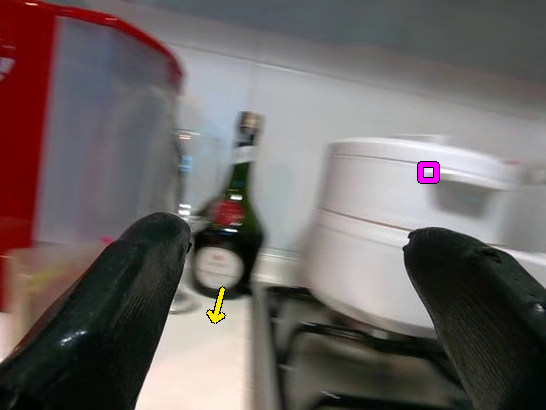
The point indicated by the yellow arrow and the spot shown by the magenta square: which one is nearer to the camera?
spot shown by the magenta square

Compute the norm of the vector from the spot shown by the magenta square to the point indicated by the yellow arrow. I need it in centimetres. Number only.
27

